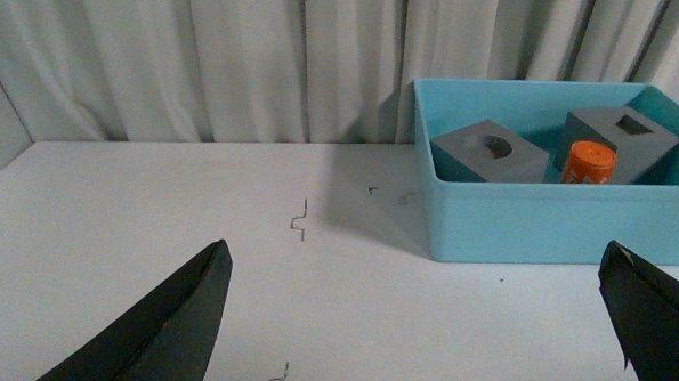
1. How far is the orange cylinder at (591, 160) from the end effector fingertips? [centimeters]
42.9 centimeters
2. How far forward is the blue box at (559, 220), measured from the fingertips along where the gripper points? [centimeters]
25.5 centimeters
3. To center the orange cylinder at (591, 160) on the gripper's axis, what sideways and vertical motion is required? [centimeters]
22.5 centimeters to the right, then 17.3 centimeters down
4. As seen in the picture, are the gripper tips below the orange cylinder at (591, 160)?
yes
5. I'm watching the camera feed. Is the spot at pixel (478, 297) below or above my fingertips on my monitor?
below
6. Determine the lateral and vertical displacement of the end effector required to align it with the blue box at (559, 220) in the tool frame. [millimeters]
173 millimeters to the right, then 198 millimeters down
